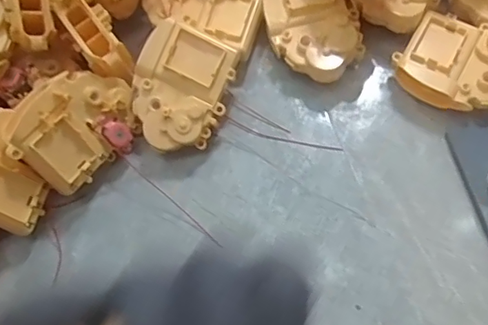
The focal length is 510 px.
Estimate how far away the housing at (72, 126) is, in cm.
39.1
